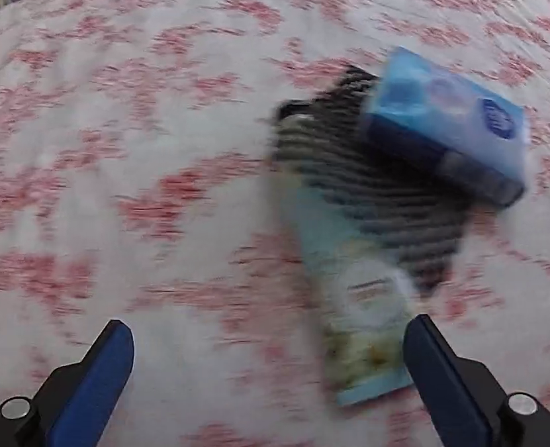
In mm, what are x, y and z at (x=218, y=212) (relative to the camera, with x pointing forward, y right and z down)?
(155, -22, -4)

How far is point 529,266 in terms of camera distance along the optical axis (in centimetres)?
13.9

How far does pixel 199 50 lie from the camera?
0.737ft

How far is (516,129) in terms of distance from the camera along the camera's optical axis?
0.153 metres

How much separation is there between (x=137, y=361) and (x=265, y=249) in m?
0.059

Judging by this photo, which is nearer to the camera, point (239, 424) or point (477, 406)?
point (477, 406)

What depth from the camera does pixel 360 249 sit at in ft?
0.448

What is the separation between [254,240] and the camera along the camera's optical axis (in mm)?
148

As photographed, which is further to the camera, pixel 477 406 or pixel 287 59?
pixel 287 59

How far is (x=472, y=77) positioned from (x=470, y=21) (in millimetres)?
86

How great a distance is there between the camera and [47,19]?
27.5 centimetres

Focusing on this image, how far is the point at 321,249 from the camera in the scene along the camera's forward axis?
138mm

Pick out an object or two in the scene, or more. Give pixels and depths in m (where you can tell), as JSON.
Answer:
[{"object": "white sheet", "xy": [8, 182], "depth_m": 0.167}, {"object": "black woven mesh mat", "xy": [372, 195]}, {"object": "blue rectangular tissue pack", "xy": [448, 129], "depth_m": 0.147}]

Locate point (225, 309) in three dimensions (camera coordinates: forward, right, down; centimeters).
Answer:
(13.2, -1.6, 2.8)

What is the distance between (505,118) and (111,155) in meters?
0.178

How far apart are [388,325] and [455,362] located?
0.036 m

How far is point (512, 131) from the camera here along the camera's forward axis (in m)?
0.151

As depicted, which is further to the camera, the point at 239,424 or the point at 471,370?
the point at 239,424
